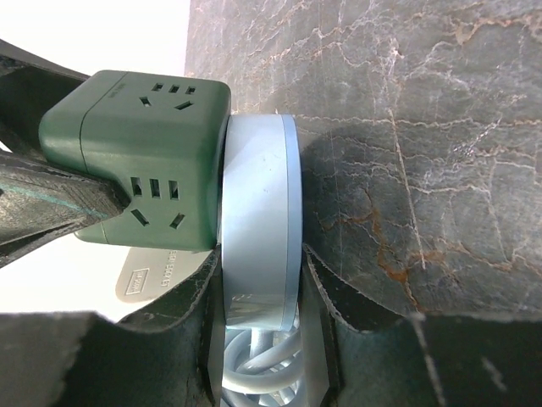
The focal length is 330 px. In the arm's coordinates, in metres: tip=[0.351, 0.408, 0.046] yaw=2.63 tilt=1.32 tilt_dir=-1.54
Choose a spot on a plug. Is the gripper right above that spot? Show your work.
Plug: at (147, 131)
Where the gripper would land: (265, 250)
Gap right in the picture ≈ 0.027 m, ignoring height (the point only appears left of the landing spot because of the viewpoint)
Gap up in the picture ≈ 0.039 m
Picture right, in the arm's axes = (cos(yaw), sin(yaw)) = (cos(2.63), sin(2.63)) = (-0.872, 0.490)
Picture up, in the arm's axes = (-sin(yaw), cos(yaw)) = (-0.490, -0.872)
Move = gap right × picture right + gap up × picture up = 0.027 × (-0.872, 0.490) + 0.039 × (-0.490, -0.872) = (-0.043, -0.021) m
Goal = tip + move = (0.351, 0.408) + (-0.043, -0.021) = (0.308, 0.387) m
Distance to move = √((-0.043)² + (-0.021)²) = 0.048 m
Lined up (within 0.02 m)? 0.048 ≥ 0.02, so no
